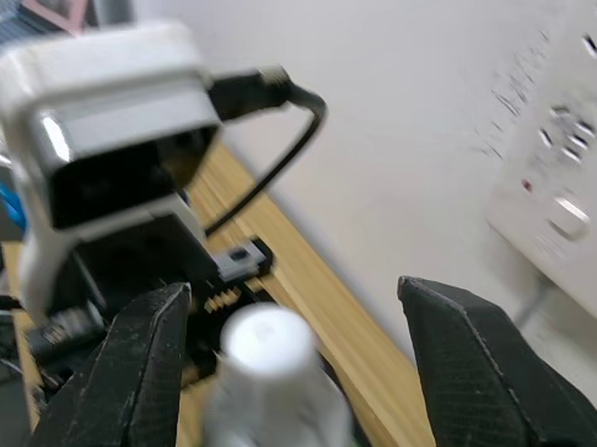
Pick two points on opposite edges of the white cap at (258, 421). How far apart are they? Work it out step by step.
Actual span ≈ 2.7 cm
Endpoints: (204, 421), (350, 421)
Span in the image = 350 - 204 = 146 px
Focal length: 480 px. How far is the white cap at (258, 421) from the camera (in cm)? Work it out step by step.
Distance from the camera = focal length × actual span / span in the image = 480 × 2.7 / 146 = 8.9 cm
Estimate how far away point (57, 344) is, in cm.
13.2
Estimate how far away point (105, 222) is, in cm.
13.7
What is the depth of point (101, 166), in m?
0.10
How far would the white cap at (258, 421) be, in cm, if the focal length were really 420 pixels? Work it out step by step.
Distance from the camera = focal length × actual span / span in the image = 420 × 2.7 / 146 = 7.8 cm
